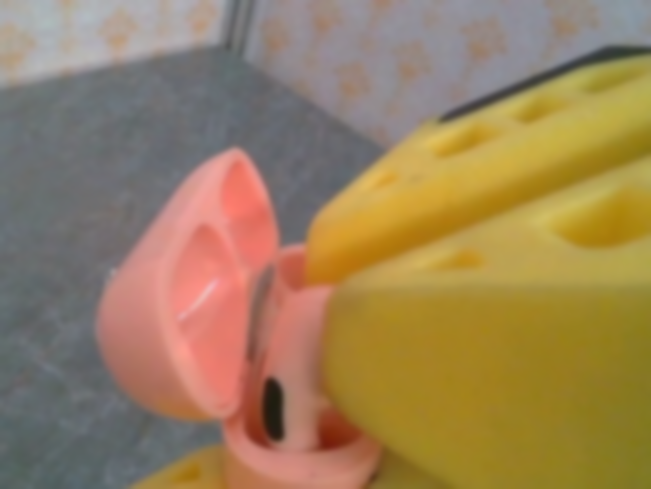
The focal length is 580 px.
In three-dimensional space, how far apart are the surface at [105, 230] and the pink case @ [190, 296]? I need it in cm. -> 44.5
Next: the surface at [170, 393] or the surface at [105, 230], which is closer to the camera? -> surface at [170, 393]
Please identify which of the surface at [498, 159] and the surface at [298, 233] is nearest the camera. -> surface at [498, 159]
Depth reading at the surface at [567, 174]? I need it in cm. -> 8.2
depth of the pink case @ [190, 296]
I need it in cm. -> 7.8
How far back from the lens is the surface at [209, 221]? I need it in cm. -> 8.4
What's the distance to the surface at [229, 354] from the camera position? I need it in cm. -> 7.7
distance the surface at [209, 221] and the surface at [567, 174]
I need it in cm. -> 5.1
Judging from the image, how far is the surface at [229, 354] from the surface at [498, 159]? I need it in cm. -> 4.5
